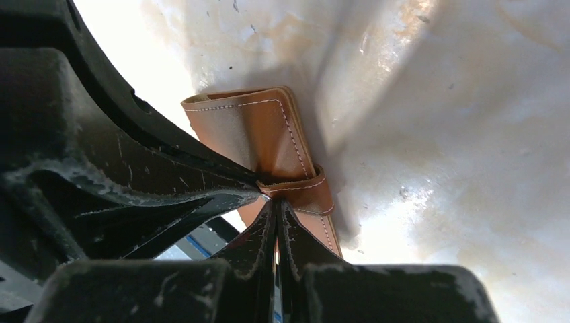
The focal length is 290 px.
How much more remote from the camera is the spot at (185, 250) than the spot at (130, 67), in centimetres? Tell me briefly.
17.8 cm farther.

quick check: the spot at (131, 192) or the spot at (259, 31) closer to cam? Answer in a sentence.
The spot at (131, 192) is nearer.

Who's closer to the camera, the spot at (479, 27) or the spot at (295, 229)? Answer in a sentence.
The spot at (479, 27) is nearer the lens.

What's the depth to the spot at (552, 242), in centimetres? Answer in a sentence.
The camera is 9.8 cm from the spot at (552, 242).

